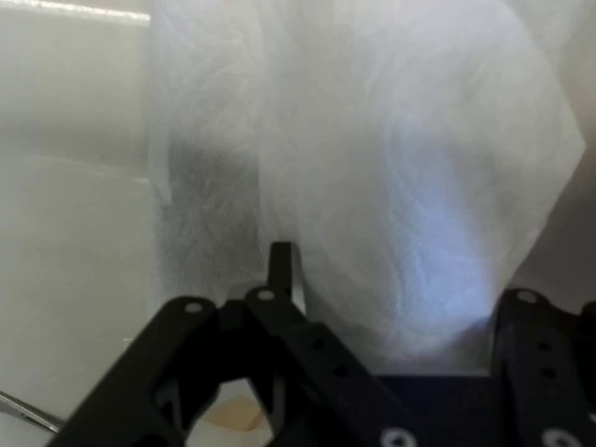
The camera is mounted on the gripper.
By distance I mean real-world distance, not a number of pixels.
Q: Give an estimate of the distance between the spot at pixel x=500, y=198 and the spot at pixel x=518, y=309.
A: Roughly 33 mm in a straight line.
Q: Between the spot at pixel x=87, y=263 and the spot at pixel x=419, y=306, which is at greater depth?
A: The spot at pixel x=87, y=263 is farther.
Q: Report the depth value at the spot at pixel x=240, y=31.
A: About 145 mm.
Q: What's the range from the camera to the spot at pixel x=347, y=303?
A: Around 138 mm.
